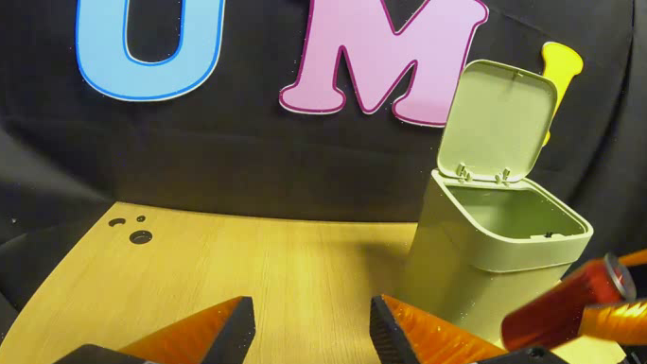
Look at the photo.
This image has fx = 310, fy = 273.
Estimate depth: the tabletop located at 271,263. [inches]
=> 22 in
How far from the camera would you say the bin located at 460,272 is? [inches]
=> 12 in
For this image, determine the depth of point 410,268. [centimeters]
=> 46 cm
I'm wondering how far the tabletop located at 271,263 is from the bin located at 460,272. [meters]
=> 0.37 m
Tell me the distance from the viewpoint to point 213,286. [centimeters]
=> 48 cm
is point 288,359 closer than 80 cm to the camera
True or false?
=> true
